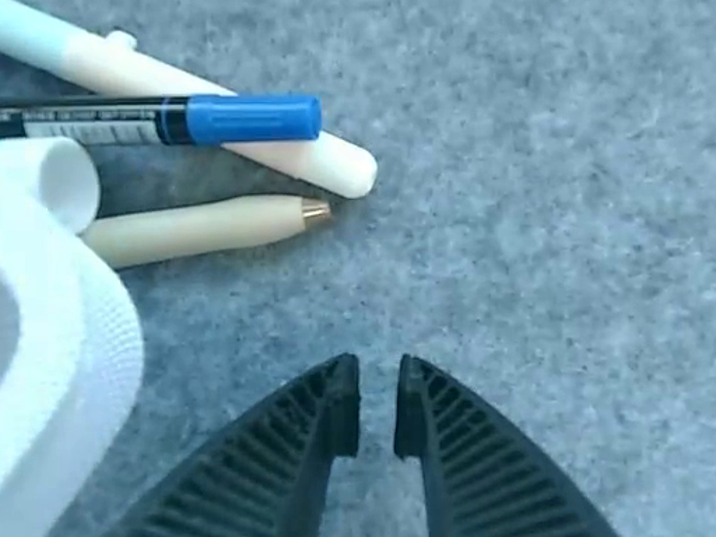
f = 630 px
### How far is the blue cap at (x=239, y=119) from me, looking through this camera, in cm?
From the viewpoint of this photo, the blue cap at (x=239, y=119) is 12.4cm away.

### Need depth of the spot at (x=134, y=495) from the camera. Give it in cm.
The range from the camera to the spot at (x=134, y=495) is 13.8cm.

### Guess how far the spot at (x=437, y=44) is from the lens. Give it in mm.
The estimated depth of the spot at (x=437, y=44) from the camera is 144mm.

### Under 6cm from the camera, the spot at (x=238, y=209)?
no

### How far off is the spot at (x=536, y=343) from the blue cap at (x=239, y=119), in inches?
The estimated distance from the spot at (x=536, y=343) to the blue cap at (x=239, y=119) is 3.0in.

